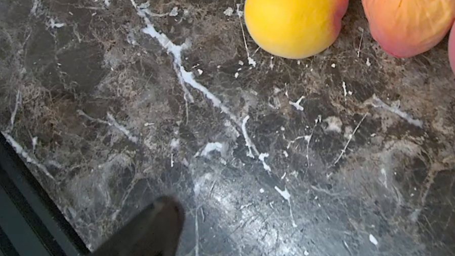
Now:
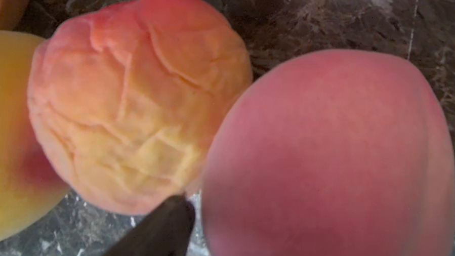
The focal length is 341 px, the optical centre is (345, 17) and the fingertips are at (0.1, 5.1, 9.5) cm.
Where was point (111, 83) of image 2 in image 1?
out of view
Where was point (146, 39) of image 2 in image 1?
out of view
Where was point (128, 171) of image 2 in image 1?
[422, 11]
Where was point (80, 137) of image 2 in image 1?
out of view
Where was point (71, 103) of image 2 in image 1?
out of view
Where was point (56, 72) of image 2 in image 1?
out of view
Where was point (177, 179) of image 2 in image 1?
[434, 28]
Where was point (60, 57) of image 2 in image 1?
out of view
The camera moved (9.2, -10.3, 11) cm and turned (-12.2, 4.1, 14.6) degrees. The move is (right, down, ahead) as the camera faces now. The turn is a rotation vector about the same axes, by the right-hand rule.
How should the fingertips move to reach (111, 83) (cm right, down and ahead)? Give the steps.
Same point in image 1: out of view, so can't triangulate
Depth by eye ~ 9.7 cm
Right of the camera = (x - centre x) * depth / focal length = (111 - 345) * 9.7 / 341 = -6.7 cm
Down from the camera = (y - centre y) * depth / focal length = (83 - 17) * 9.7 / 341 = 1.9 cm
From the fingertips = (right, down, depth) - fingertips = (-6.7, 1.9, 9.7) - (0.1, 5.1, 9.5) = (-6.8, -3.2, 0.2) cm
Is that point where the fingertips would close? no
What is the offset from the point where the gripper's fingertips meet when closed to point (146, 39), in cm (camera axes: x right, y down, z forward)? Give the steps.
Same point in image 1: out of view, so can't triangulate
Depth by eye ~ 10.4 cm
Right of the camera = (x - centre x) * depth / focal length = (146 - 345) * 10.4 / 341 = -6.1 cm
Down from the camera = (y - centre y) * depth / focal length = (39 - 17) * 10.4 / 341 = 0.7 cm
From the fingertips = (right, down, depth) - fingertips = (-6.1, 0.7, 10.4) - (0.1, 5.1, 9.5) = (-6.2, -4.4, 0.9) cm
Is that point where the fingertips would close? no
